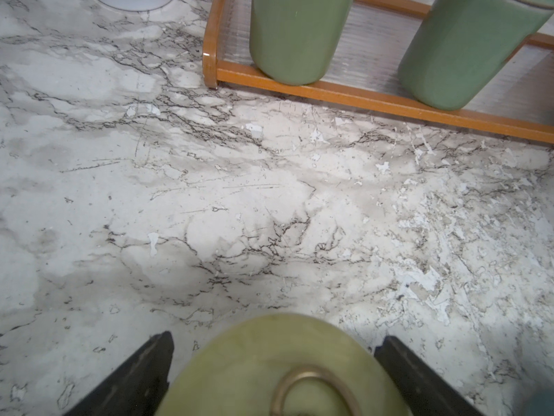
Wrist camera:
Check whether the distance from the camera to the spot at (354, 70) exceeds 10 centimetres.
Yes
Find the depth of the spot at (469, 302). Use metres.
Around 0.185 metres
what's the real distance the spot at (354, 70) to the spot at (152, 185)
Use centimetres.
Around 23.6 centimetres
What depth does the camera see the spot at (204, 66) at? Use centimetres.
Around 19.1 centimetres
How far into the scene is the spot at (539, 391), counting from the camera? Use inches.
Around 6.6 inches
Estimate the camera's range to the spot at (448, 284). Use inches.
Around 7.4 inches
